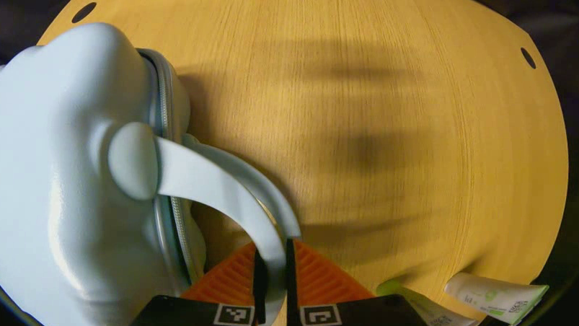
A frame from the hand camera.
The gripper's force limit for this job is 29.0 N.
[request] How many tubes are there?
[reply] Two tubes
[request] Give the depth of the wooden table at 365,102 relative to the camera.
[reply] About 18.2 centimeters
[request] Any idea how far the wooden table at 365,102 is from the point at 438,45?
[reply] About 14.8 centimeters
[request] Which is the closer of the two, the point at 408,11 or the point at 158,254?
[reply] The point at 158,254
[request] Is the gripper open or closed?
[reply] The gripper looks nearly closed, with its fingers around the pale blue handle.
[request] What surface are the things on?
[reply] They are on a yellowish wood-grain surface.
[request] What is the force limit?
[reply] 29.0 N
